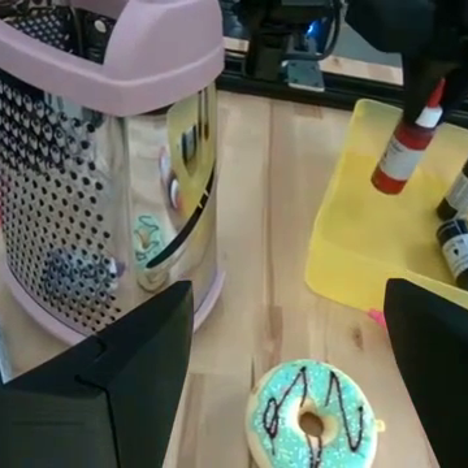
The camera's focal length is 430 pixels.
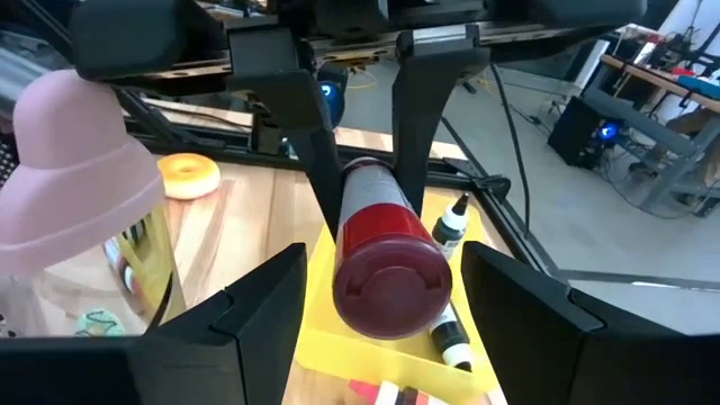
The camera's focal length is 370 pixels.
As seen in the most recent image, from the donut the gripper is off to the right.
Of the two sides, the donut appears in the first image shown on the right.
